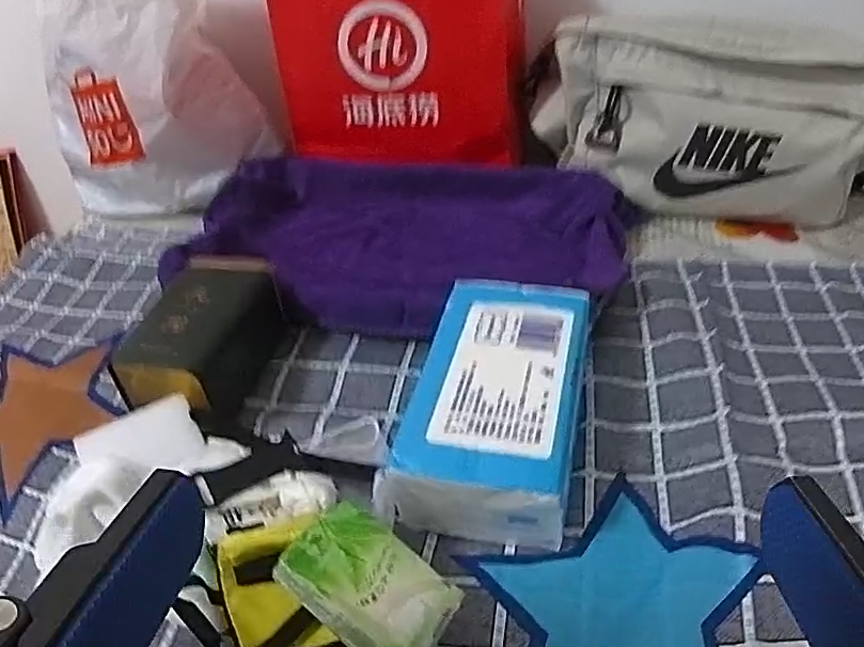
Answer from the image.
The blue tissue box has a width of 9.0 centimeters.
